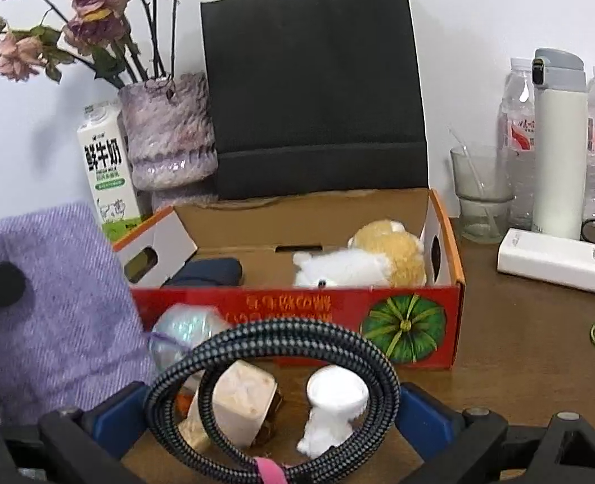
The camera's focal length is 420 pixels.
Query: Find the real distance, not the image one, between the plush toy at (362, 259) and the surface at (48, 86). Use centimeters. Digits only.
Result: 68.5
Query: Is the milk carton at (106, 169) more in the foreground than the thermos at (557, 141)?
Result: No.
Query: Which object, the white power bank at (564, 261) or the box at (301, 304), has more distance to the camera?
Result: white power bank
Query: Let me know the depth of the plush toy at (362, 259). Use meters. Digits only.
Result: 0.357
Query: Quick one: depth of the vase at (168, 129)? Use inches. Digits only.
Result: 20.1
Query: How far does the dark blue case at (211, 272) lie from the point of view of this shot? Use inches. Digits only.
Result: 16.6
